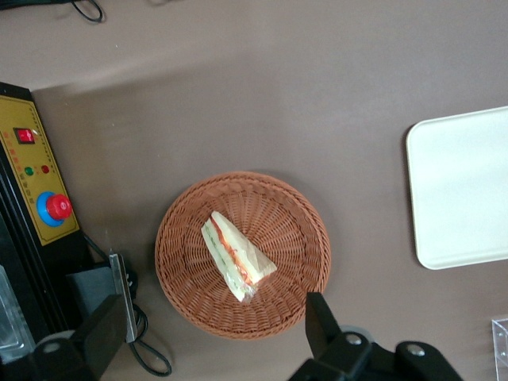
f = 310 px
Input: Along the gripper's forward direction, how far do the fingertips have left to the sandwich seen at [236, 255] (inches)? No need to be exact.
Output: 12 in.
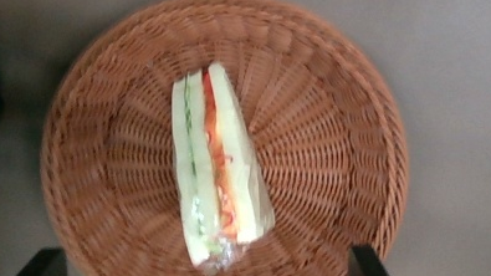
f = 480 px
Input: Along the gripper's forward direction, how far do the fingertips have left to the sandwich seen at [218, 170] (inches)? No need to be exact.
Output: 7 in.
